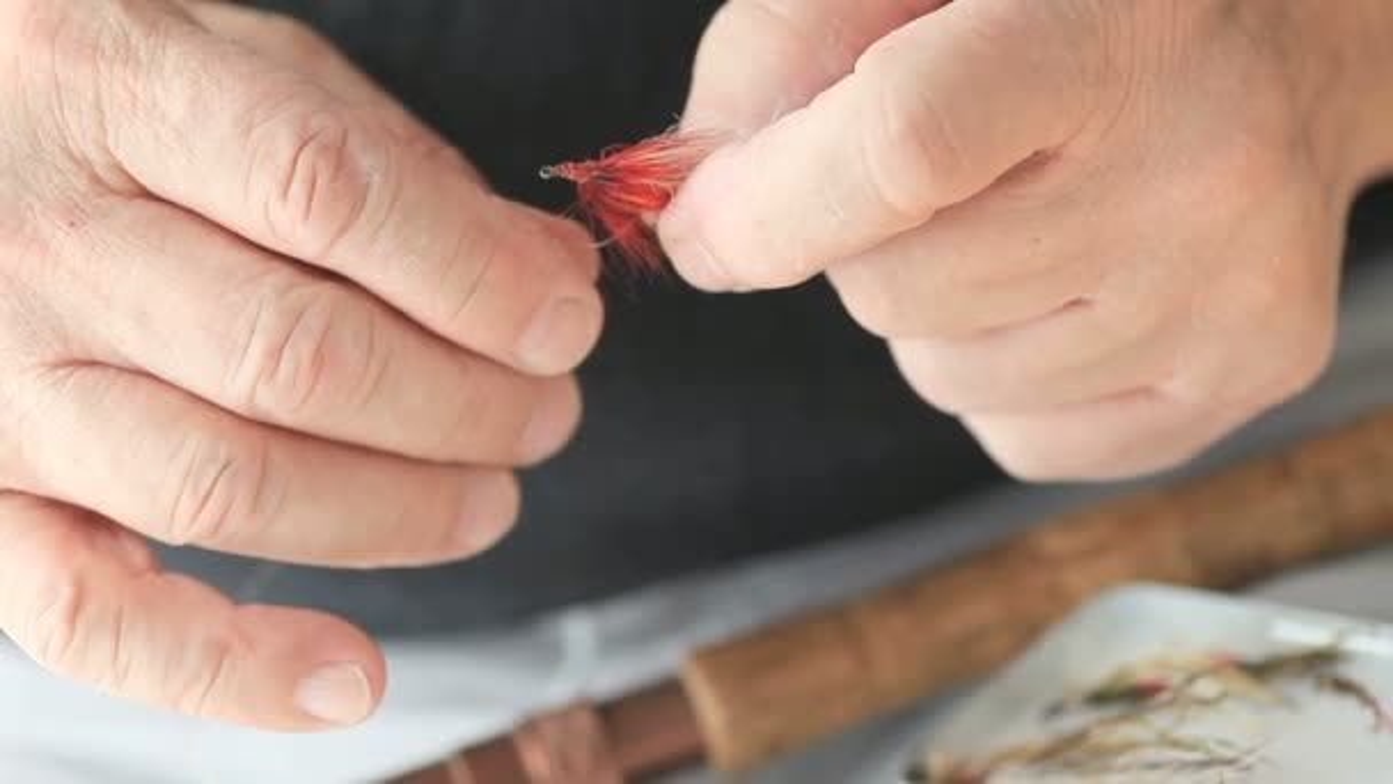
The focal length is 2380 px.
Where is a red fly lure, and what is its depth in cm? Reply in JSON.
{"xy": [633, 191], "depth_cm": 31.7}
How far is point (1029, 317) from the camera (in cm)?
32.7
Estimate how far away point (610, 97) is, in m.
0.390
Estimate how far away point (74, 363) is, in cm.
31.7
